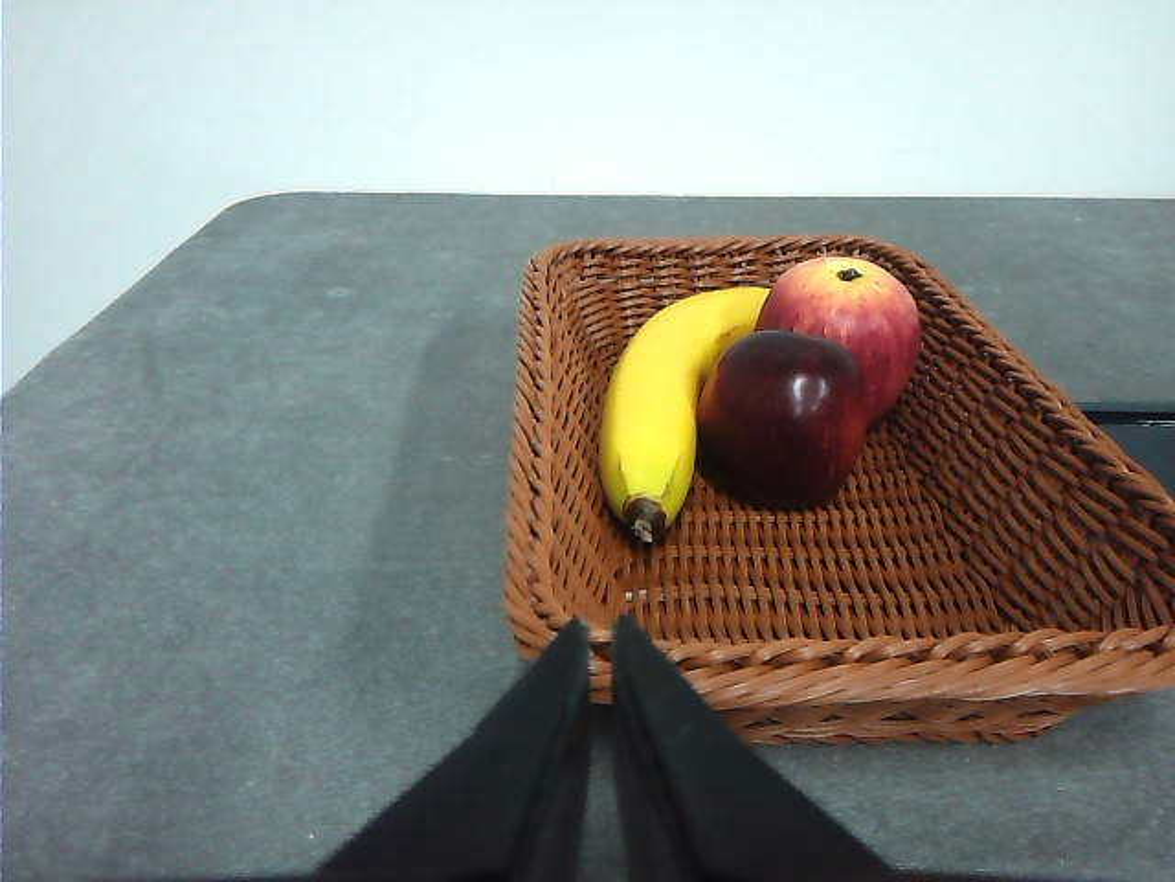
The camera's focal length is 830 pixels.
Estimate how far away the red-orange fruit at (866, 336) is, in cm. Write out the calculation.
Real span: about 6.8 cm
Edges: (788, 270), (911, 375)
Span in pixels = sqrt((911 - 788)^2 + (375 - 270)^2) = 162 px
Depth = focal length * real span / span in pixels = 830 * 6.8 / 162 = 34.8 cm
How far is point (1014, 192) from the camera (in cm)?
72.7
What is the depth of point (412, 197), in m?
0.708
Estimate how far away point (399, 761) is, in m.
0.239
